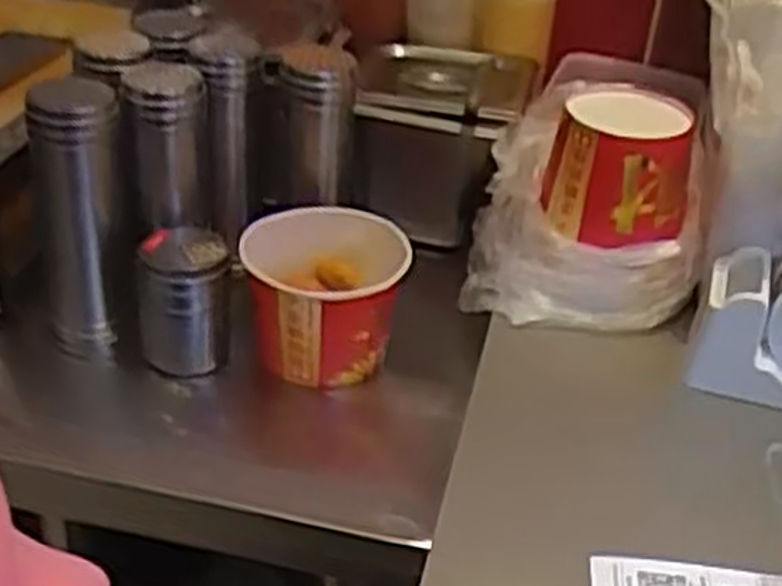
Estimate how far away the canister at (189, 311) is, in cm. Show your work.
Opposite edges: (183, 225), (183, 378)
Real size ≈ 12.0 cm
Size in the image = 378 - 225 = 153 px
Focal length ≈ 1090 px
Distance from the camera = focal length × real size / size in the image = 1090 × 12.0 / 153 = 85.5 cm
